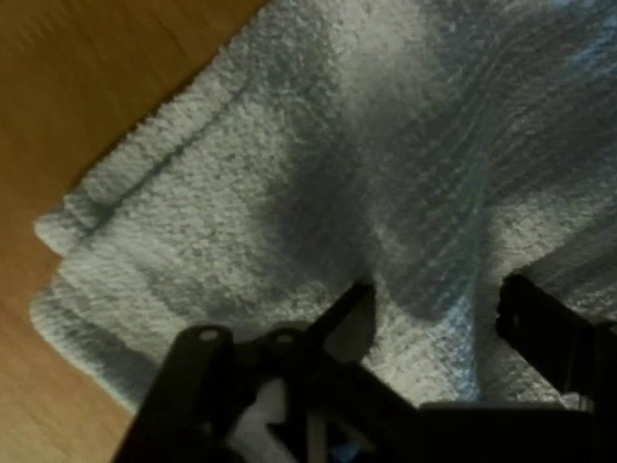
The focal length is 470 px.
1. camera to the spot at pixel (x=107, y=154) distance pls
Measure in m. Answer in JSON.
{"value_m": 0.15}
2. Estimate how far from the lens the spot at pixel (x=137, y=441) is. Measure in m. Answer in JSON.
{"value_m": 0.09}
3. How much distance separates the camera from the spot at pixel (x=92, y=445) (m)? Answer in JSON.
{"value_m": 0.17}
